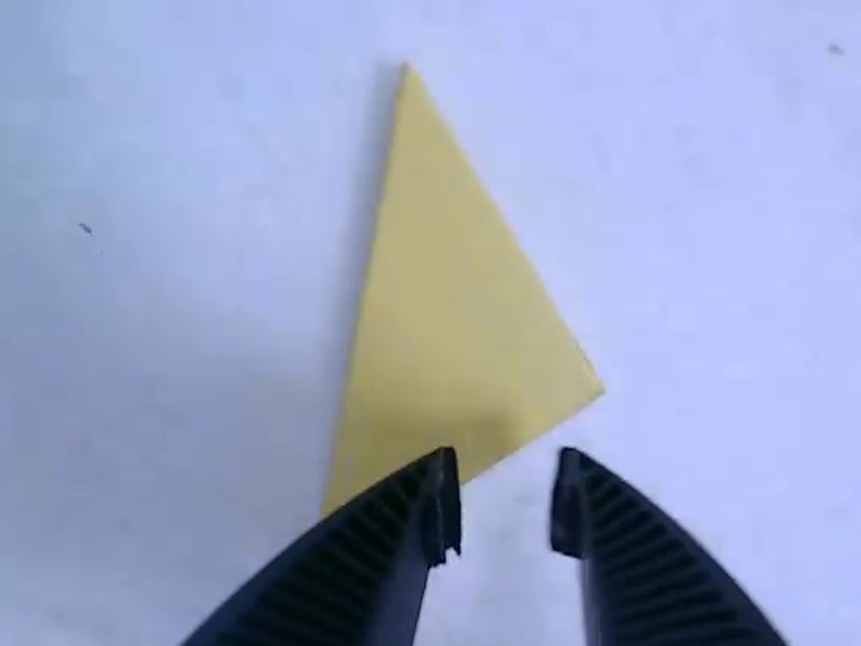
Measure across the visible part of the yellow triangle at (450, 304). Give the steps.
Real span ~ 4.4 cm
Endpoints: (365, 289), (566, 326)
Apparent span = sqrt((566 - 365)**2 + (326 - 289)**2) = 204 px
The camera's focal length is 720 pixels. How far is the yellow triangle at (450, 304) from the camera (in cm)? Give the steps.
Distance = focal length * real span / apparent span = 720 * 4.4 / 204 = 15.5 cm
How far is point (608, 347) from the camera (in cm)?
16.2
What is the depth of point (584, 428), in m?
0.17
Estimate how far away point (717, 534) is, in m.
0.18
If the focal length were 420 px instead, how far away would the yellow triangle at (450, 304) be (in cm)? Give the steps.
Distance = focal length * real span / apparent span = 420 * 4.4 / 204 = 9.1 cm
